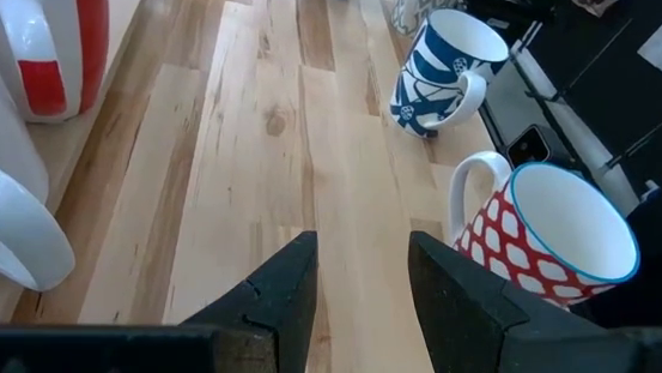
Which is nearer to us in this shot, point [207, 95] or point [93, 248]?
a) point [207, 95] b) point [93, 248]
b)
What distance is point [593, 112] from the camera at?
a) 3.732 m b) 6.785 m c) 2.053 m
c)
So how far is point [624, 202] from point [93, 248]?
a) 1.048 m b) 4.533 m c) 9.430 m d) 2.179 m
d)
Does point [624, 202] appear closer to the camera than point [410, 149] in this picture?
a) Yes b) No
b)
